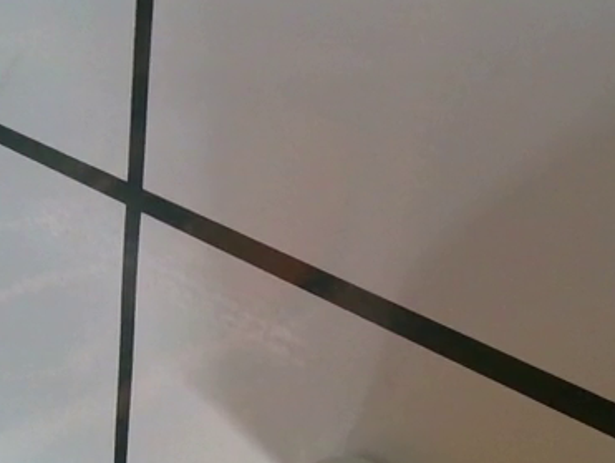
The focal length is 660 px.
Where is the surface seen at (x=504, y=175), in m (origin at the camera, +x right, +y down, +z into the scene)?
(0.022, -0.006, 0.072)

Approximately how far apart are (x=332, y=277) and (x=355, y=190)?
1.3cm

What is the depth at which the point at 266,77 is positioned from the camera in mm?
91

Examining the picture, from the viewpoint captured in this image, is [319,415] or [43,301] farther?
[43,301]

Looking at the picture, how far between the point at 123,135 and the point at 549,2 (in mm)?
70

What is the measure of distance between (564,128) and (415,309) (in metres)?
0.028

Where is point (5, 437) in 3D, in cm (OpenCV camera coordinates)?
(-7.5, 5.1, 16.0)

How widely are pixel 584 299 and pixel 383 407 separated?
0.032 meters

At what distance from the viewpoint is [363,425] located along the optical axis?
0.091 m

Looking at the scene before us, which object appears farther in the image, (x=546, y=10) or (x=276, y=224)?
(x=276, y=224)

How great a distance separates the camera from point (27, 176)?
131 mm

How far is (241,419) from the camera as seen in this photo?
106mm

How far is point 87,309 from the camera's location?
0.127m

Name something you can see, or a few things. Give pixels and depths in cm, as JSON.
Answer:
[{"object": "white tiled desk", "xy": [499, 146], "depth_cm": 7.2}]

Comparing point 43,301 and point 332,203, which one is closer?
point 332,203

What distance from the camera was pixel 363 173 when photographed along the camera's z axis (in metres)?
0.084

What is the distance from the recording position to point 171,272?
11.0 cm

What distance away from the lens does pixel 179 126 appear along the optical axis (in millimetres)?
102
